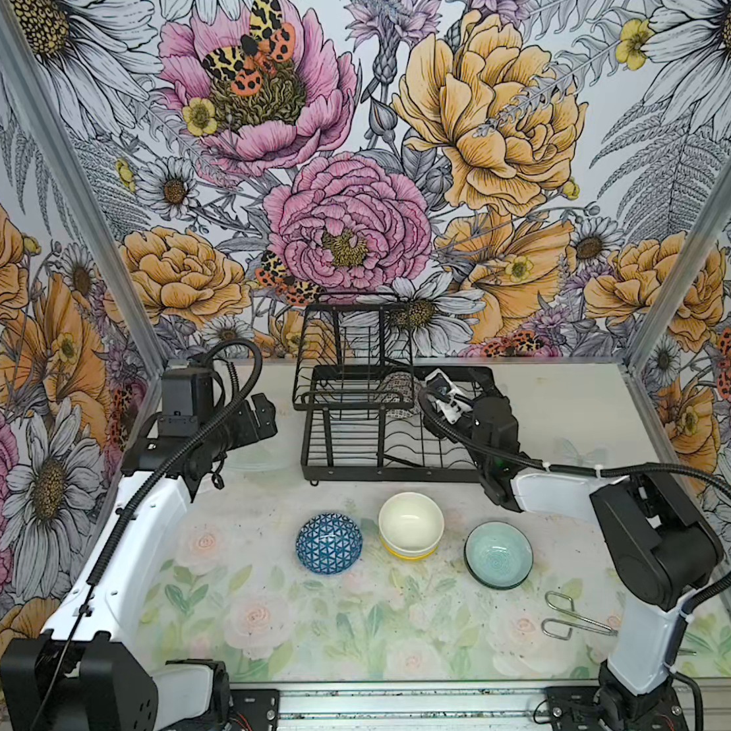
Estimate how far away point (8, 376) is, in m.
0.768
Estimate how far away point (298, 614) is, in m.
0.855
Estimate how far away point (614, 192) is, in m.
0.958
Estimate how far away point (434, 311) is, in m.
1.168
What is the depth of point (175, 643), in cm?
82.5
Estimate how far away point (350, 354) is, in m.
1.272
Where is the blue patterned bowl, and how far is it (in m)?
(329, 544), 0.922 m
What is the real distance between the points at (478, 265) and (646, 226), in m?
0.336
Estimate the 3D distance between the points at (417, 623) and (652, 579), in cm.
44.6
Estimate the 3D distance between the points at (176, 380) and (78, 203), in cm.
56.6
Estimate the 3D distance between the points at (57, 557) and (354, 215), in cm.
83.6
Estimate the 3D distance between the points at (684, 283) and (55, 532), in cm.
133.1
